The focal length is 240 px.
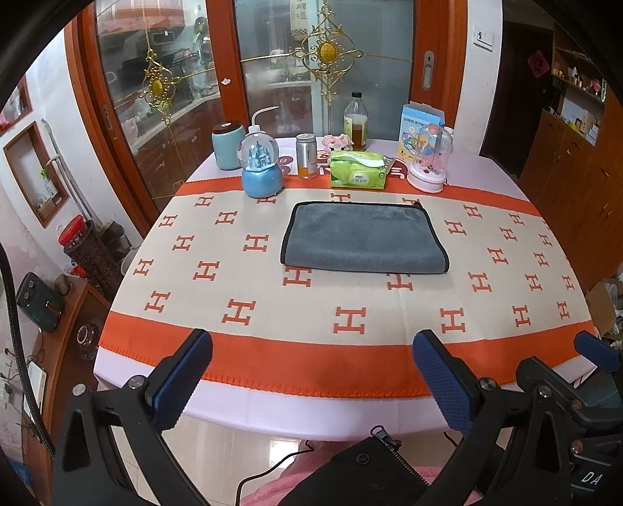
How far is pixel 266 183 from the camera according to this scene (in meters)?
0.53

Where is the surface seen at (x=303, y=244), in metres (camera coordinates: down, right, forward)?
(-0.034, -0.012, 0.424)

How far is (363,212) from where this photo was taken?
49.6 centimetres

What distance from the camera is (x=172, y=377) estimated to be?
74mm

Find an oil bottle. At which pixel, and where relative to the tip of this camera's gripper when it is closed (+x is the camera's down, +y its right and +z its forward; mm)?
[355, 123], offset (-463, 140, 501)

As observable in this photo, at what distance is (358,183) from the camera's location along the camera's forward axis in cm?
54.9

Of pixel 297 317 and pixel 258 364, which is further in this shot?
pixel 297 317

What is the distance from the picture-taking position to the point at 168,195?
1132 mm

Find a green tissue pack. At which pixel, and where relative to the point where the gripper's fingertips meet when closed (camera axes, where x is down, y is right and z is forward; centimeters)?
(358, 171), offset (-25.1, 11.5, 39.7)

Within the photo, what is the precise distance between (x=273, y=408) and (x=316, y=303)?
17.6 centimetres

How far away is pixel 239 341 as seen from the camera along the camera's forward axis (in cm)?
33.9

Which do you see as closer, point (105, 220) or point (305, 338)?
point (305, 338)

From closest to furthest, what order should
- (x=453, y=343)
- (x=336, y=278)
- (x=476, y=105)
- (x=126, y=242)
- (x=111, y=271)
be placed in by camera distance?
(x=453, y=343)
(x=336, y=278)
(x=476, y=105)
(x=111, y=271)
(x=126, y=242)

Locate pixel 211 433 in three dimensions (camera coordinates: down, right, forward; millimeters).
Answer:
(755, -436, 802)

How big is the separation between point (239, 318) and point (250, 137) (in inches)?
15.10

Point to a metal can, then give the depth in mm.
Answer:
(307,156), 562 mm

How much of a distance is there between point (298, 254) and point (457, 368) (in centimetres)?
34.3

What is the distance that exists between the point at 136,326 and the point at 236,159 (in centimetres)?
53.2

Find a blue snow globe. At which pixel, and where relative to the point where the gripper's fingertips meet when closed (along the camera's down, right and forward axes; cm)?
(262, 171), offset (-24.4, -10.8, 38.1)

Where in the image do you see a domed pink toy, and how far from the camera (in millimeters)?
(428, 164), 524 millimeters

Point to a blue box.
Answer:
(419, 125)

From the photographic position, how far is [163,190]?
1110 millimetres

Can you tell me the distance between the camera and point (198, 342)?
0.322ft
